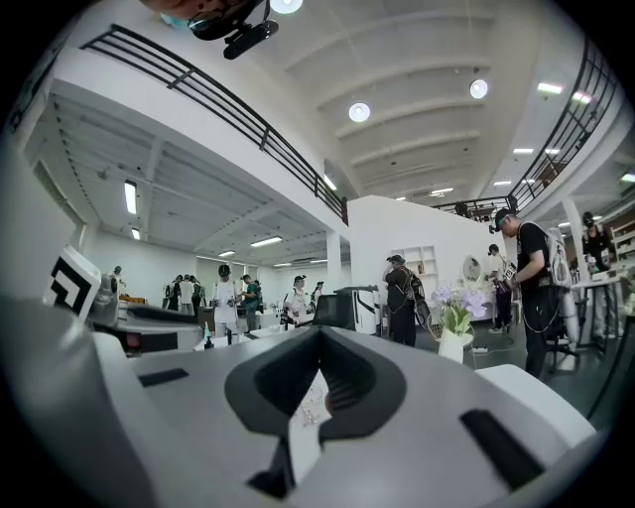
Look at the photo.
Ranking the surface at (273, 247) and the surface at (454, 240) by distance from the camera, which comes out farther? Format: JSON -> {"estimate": "surface at (273, 247)"}
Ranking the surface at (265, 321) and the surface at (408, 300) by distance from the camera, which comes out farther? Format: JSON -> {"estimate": "surface at (265, 321)"}
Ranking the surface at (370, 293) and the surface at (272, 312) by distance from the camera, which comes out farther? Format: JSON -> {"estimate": "surface at (272, 312)"}
